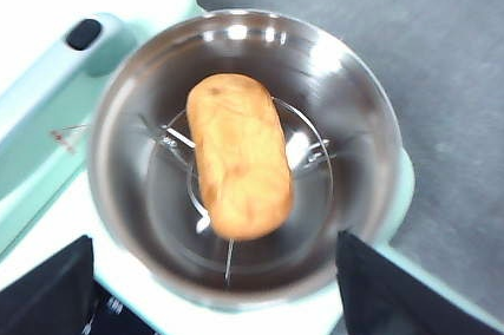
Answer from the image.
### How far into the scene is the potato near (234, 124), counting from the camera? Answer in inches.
Roughly 10.6 inches

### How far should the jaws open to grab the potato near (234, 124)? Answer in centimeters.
Roughly 4.5 centimeters

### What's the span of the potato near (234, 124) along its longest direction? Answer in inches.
Roughly 3.5 inches

